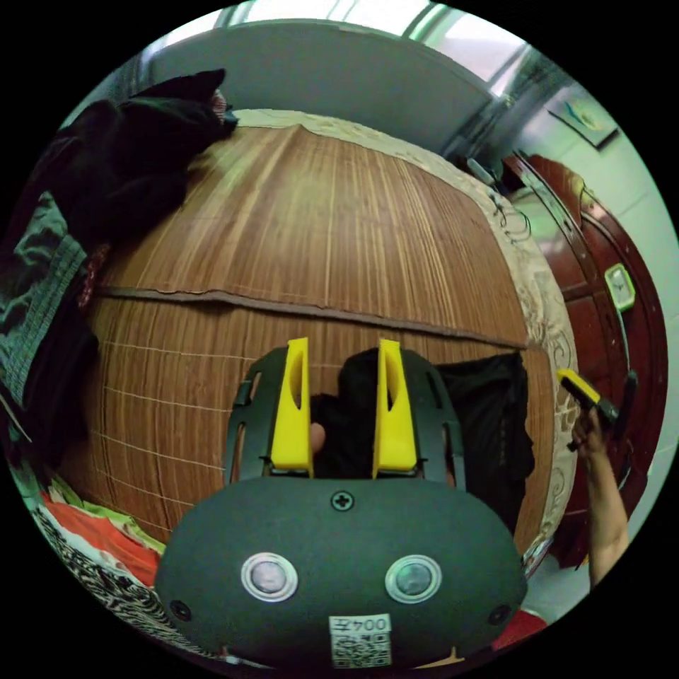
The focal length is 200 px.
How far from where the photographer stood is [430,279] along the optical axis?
0.34 metres

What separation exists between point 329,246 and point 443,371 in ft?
0.89

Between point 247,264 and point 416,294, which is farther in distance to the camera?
point 416,294

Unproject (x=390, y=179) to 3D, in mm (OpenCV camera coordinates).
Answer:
(131, -450, 420)

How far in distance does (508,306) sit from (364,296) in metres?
0.46

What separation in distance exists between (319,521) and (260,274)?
0.888 ft

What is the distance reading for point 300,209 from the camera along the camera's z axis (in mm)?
296

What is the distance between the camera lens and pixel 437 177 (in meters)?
0.54

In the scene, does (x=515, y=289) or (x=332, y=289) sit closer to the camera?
(x=332, y=289)

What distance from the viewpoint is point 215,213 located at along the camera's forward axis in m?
0.25

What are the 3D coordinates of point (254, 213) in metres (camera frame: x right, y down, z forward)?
(-0.143, -0.214, 0.265)

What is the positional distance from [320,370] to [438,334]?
0.694 ft

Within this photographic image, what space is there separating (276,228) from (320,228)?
7.3cm

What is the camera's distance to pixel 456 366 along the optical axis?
0.30 m

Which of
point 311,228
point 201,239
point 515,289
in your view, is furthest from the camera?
point 515,289

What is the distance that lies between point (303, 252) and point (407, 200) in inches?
13.50

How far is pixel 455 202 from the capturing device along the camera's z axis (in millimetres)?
514

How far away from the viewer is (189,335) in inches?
8.02

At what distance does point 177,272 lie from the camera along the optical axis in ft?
0.69

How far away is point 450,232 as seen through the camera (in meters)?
0.43

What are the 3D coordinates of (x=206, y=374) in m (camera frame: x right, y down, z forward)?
(-0.160, 0.034, 0.201)

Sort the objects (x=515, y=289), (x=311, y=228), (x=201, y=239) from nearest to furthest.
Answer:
1. (x=201, y=239)
2. (x=311, y=228)
3. (x=515, y=289)

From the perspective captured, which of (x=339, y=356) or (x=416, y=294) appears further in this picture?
(x=416, y=294)
